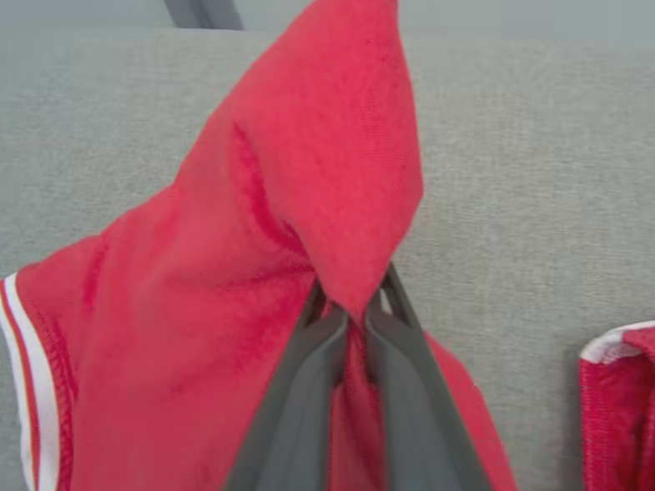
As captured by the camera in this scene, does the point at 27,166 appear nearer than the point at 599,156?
No

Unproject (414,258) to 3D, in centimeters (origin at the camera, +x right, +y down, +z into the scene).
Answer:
(4.8, 0.7, 22.7)

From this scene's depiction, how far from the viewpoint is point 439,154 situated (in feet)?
0.841

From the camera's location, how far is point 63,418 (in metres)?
0.197

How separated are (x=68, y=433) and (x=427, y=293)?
0.614 ft

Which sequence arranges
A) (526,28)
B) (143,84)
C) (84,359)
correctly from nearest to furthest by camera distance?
(84,359)
(143,84)
(526,28)

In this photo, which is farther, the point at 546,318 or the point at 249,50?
the point at 249,50

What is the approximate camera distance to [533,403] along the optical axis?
19.5 cm

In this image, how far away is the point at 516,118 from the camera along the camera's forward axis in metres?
0.268

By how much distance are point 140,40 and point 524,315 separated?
356mm

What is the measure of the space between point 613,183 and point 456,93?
115mm

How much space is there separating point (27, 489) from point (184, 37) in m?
0.324

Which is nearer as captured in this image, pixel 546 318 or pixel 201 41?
pixel 546 318

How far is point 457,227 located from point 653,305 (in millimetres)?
109

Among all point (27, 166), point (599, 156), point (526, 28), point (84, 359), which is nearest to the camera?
point (84, 359)

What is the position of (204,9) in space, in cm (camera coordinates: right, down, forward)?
(-18.8, -36.2, 61.9)

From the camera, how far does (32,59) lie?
337 mm

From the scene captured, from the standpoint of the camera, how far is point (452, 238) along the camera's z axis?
0.757ft

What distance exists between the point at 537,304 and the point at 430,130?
0.127 meters

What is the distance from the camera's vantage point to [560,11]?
0.515 meters

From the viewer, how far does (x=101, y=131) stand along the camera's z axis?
0.286 m

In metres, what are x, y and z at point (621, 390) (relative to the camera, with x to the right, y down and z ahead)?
(0.137, 0.068, 0.188)

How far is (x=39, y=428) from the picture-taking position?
0.199 m
